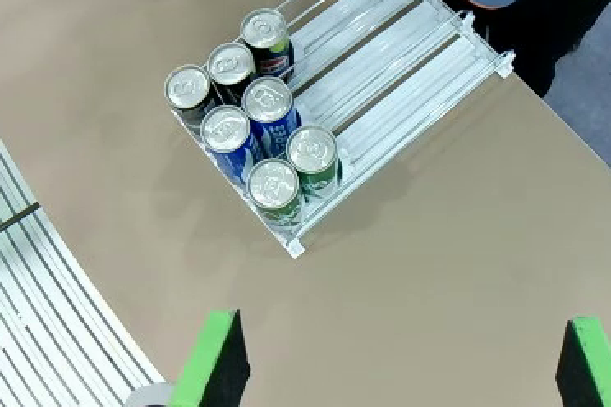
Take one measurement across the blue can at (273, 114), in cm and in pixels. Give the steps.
True size: about 4.5 cm
Edges: (252, 124), (293, 107)
Size in pixels = sqrt((293 - 252)^2 + (124 - 107)^2) = 44 px
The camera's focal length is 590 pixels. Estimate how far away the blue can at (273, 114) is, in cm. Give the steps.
Distance from the camera = focal length * true size / size in pixels = 590 * 4.5 / 44 = 60.3 cm
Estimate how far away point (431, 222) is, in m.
0.715
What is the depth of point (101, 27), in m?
0.766
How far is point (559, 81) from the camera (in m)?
1.787
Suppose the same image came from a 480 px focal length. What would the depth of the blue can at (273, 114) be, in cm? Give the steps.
Distance from the camera = focal length * true size / size in pixels = 480 * 4.5 / 44 = 49.1 cm
